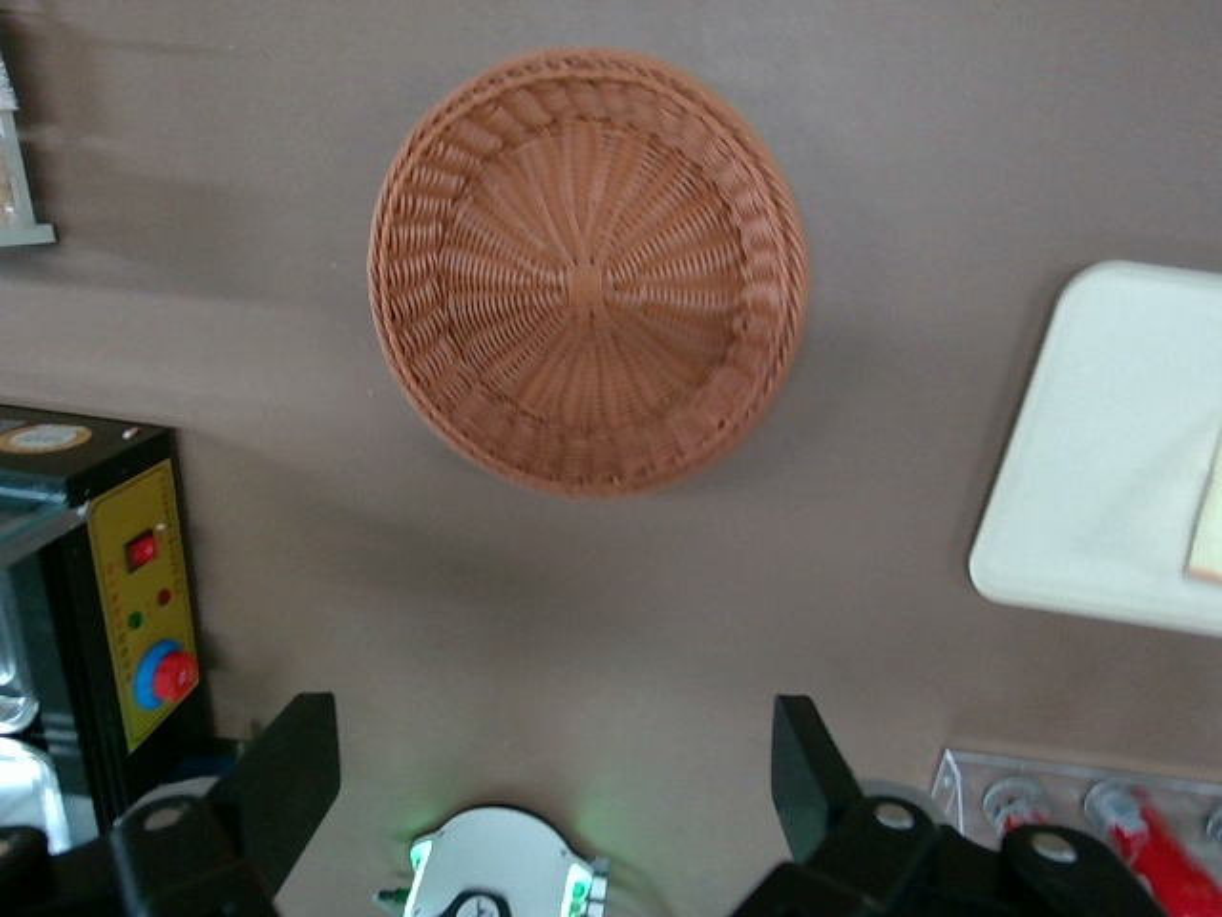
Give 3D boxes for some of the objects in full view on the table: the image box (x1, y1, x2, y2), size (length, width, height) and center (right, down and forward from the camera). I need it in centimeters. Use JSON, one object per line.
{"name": "round brown wicker basket", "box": [369, 50, 808, 497], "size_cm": [28.2, 28.1, 5.5], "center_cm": [-1.6, -11.8, 51.8]}

